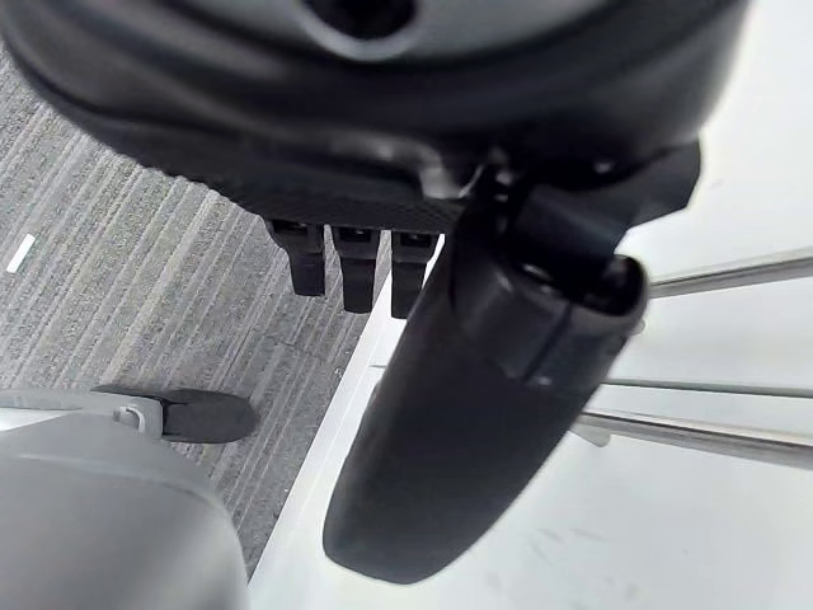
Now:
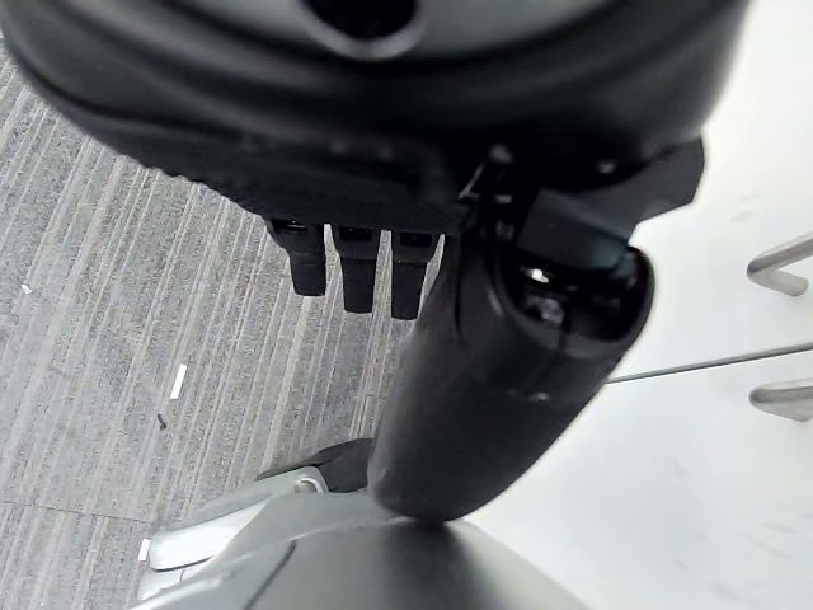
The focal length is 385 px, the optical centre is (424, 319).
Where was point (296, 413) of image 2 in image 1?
[161, 327]
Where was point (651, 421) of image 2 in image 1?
hidden
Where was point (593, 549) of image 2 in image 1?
hidden
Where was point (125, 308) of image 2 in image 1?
out of view
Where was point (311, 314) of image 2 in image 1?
[208, 225]
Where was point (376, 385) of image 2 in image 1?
[264, 321]
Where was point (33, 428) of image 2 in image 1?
out of view
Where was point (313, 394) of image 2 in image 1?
[187, 311]
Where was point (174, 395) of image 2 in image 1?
[12, 268]
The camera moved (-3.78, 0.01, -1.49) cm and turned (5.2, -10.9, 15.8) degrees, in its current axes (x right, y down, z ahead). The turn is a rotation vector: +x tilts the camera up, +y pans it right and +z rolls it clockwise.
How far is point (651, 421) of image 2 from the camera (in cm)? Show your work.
In image 1: hidden, so can't triangulate
Estimated depth ≈ 25.6 cm
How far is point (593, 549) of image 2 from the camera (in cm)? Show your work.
In image 1: hidden, so can't triangulate
Estimated depth ≈ 29.0 cm
